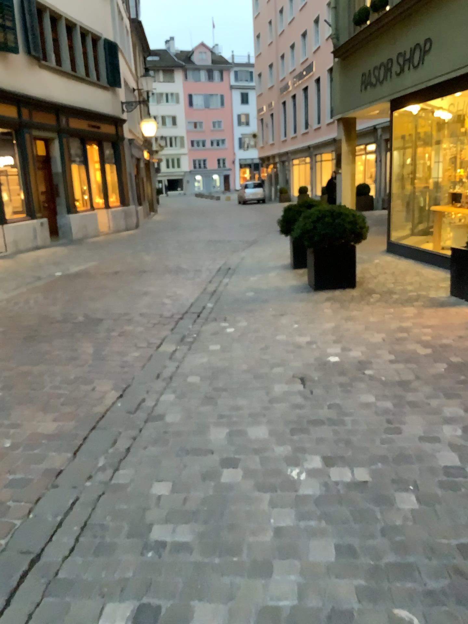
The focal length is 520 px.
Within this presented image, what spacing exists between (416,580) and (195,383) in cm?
204

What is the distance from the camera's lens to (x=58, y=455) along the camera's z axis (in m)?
2.60

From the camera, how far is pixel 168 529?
78.9 inches

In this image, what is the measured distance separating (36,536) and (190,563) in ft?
2.11

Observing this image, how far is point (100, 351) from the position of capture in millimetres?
4203

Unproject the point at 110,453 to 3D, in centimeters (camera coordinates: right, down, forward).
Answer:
(-62, 74, 261)

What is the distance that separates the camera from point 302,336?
4.33 metres

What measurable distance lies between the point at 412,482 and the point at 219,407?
1.23 metres

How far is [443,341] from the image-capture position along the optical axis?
3926mm

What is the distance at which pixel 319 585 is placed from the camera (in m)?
1.68

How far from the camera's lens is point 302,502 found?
2115mm

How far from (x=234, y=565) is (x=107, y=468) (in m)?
0.92

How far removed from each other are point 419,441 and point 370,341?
160cm

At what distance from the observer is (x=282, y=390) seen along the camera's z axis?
129 inches

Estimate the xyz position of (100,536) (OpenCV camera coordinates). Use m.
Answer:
(-0.51, 0.88, 1.99)

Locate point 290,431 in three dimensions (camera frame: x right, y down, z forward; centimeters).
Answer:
(30, 66, 273)

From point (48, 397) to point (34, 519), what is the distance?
1.31 metres

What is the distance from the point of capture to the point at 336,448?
8.26 ft
